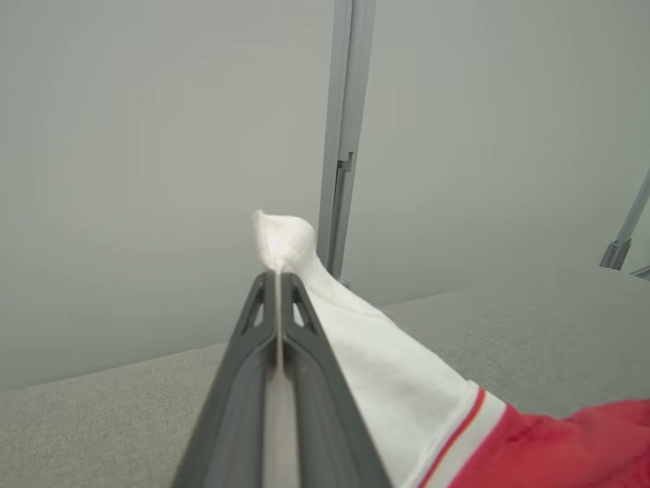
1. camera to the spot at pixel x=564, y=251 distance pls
about 104.0 cm
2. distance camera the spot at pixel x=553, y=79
about 75.6 cm
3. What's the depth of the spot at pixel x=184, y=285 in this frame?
about 54.1 cm
